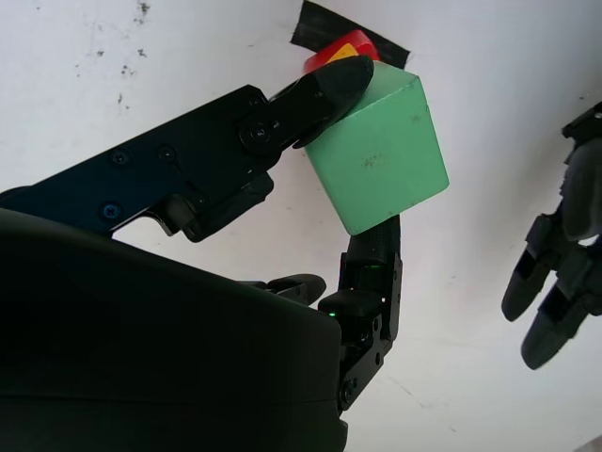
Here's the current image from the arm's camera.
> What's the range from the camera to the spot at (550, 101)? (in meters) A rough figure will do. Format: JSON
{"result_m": 0.29}
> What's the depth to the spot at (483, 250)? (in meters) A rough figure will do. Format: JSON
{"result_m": 0.39}
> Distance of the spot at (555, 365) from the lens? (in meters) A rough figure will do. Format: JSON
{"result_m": 0.51}
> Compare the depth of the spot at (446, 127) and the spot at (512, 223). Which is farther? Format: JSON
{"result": "spot at (512, 223)"}
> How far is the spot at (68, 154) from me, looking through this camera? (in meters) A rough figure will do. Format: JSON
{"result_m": 0.32}
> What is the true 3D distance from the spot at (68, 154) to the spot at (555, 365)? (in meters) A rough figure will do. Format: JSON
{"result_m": 0.64}
